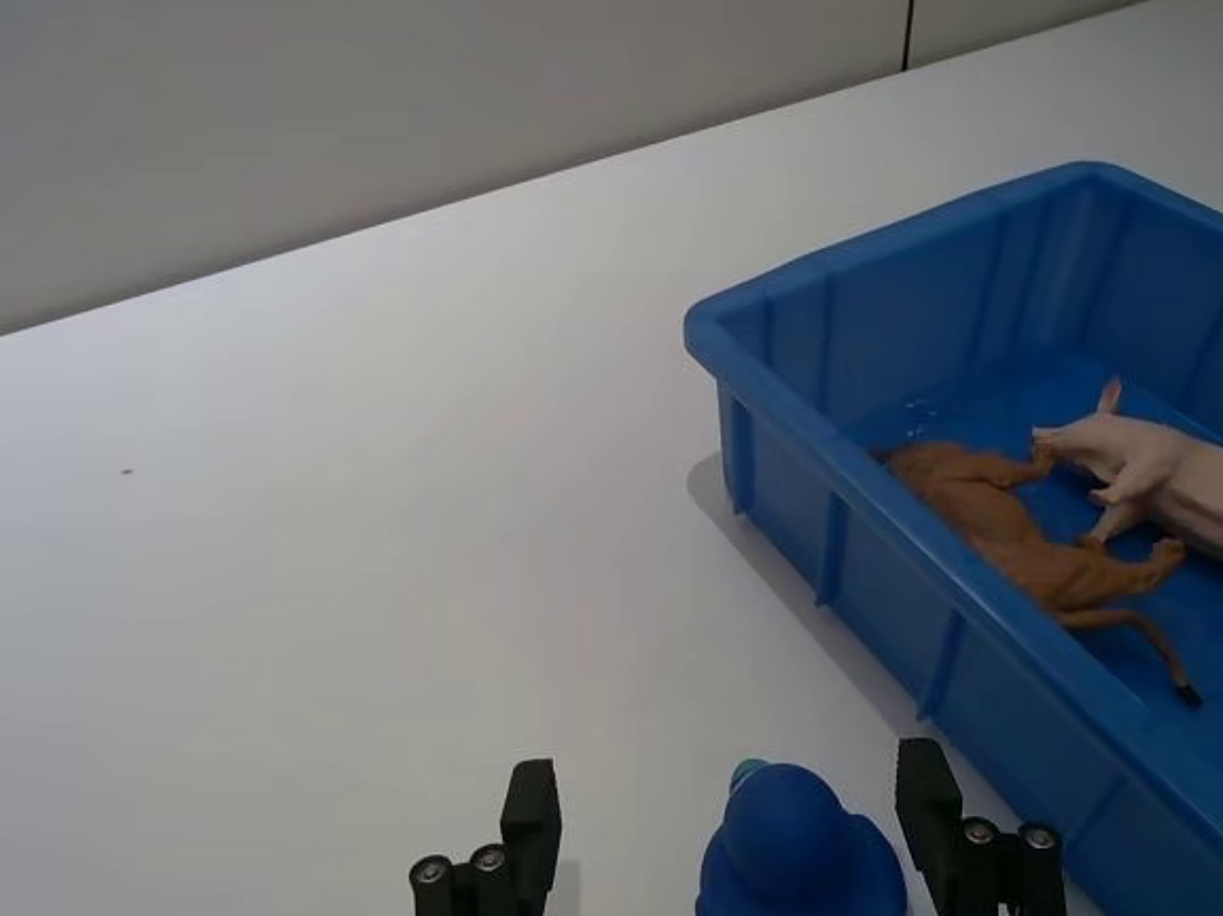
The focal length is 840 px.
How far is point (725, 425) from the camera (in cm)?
25.0
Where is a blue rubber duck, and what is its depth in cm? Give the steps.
Pixel: (800, 870)
Endpoints: (704, 851), (900, 867)
Apparent size = √((900 − 704)² + (867 − 851)²) = 197 px
Real size ≈ 4.0 cm
Depth = focal length × real size ÷ apparent size = 840 × 4.0 ÷ 197 = 17.1 cm
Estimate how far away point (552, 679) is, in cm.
24.2
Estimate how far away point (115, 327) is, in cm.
36.5
